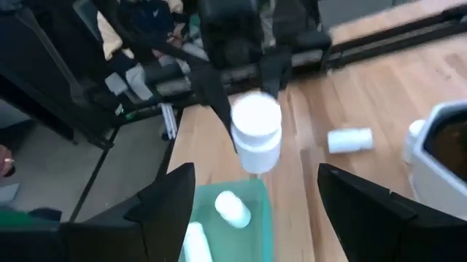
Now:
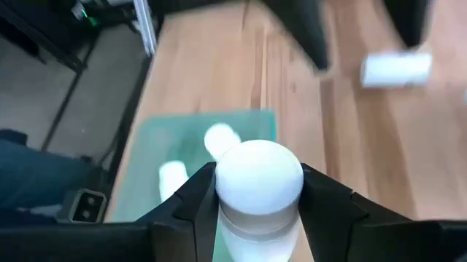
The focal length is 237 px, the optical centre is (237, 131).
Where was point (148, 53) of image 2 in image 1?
[170, 137]
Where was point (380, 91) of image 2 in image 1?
[343, 154]
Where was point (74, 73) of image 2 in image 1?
[102, 152]
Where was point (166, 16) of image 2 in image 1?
[184, 108]
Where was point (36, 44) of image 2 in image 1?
[72, 129]
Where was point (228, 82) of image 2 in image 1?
[232, 157]
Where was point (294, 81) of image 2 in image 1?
[281, 152]
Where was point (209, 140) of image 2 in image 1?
[218, 203]
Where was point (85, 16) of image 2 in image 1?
[121, 112]
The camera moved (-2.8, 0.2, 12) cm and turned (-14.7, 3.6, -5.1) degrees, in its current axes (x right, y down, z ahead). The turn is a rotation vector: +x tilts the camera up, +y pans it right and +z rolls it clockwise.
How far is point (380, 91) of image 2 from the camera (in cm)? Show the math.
Match in image 1: (343, 154)
Lens distortion: small
Without the rotation = (343, 154) rotated by (14.7, -3.6, 5.1) degrees = (326, 102)
Parallax in x = 326 − 380 = -54 px
Pixels from centre = 326 − 237 = 89 px
Depth = (focal length × move right − pixels from centre × move ahead) / parallax = (237 × (-2.8) − 89 × 12) / (-54) = (-663.6 − 1068) / (-54) = -1731.6 / (-54) = 32.1 cm
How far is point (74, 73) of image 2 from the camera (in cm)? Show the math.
Match in image 1: (102, 152)
Lens distortion: small
Without the rotation = (102, 152) rotated by (14.7, -3.6, 5.1) degrees = (80, 77)
Parallax in x = 80 − 74 = 6 px, too small to triangulate
Depth by eye ≈ 207.6 cm
